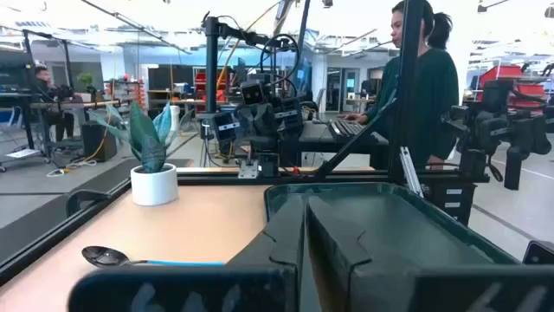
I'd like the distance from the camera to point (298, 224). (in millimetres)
78 mm
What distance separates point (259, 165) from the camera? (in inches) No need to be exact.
31 in
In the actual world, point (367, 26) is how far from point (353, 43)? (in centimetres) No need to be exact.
29 cm
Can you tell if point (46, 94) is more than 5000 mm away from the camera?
no
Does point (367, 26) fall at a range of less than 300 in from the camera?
yes
